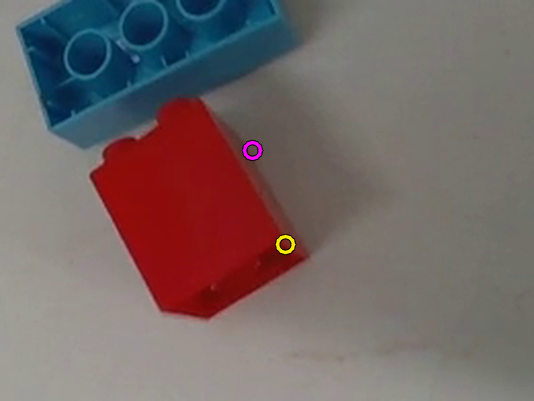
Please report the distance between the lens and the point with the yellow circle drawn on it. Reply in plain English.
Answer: From the viewpoint of this photo, the point with the yellow circle drawn on it is 176 millimeters away.
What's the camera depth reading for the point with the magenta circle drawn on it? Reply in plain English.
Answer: From the viewpoint of this photo, the point with the magenta circle drawn on it is 210 millimeters away.
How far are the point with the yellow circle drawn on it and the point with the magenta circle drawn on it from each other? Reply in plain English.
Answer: The Euclidean distance from the point with the yellow circle drawn on it to the point with the magenta circle drawn on it measures 42 millimeters.
